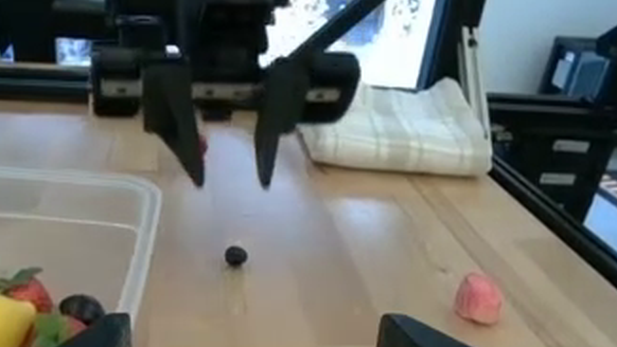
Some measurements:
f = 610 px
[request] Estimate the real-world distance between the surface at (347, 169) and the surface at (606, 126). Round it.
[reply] 14 inches
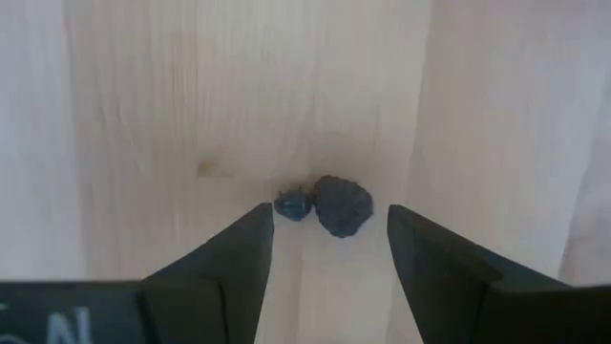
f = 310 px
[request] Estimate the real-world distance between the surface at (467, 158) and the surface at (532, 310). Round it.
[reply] 4 inches
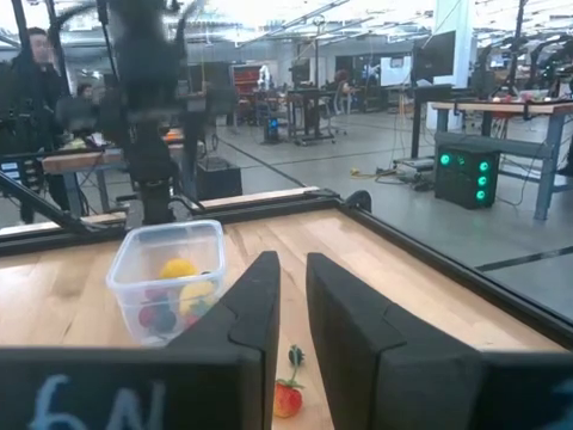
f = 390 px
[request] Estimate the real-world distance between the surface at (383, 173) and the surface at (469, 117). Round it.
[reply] 36 inches
